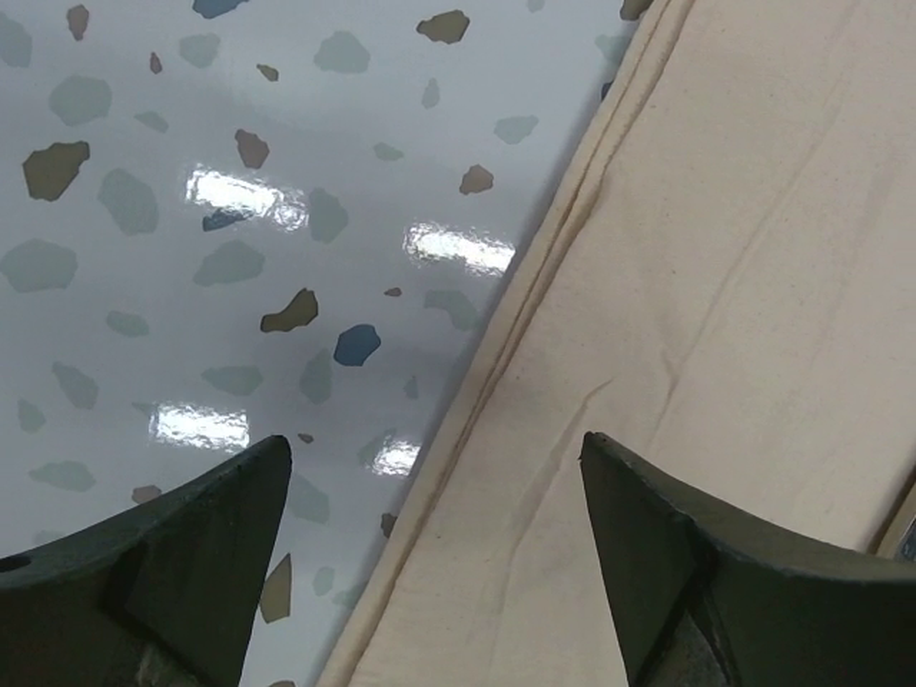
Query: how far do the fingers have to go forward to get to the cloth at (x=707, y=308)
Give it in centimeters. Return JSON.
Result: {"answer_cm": 6}
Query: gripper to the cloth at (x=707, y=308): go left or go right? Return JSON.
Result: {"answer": "right"}
